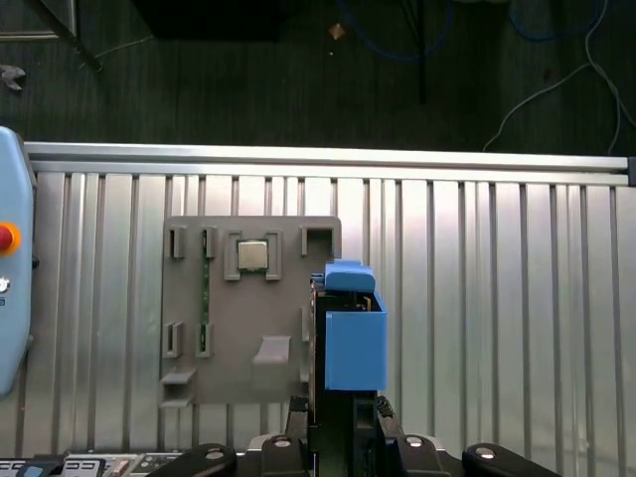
please estimate depth for the disk at 353,343
In cm, please. 12.3
Please tell me the depth of point 103,133 as seen from the camera. In cm, please. 126.1
Find the real distance, not the image one, between the slatted metal table at 498,298 and the disk at 353,343. In cm, please. 41.5
How much farther away does point 109,141 sit than point 472,394, in cm? 78.9
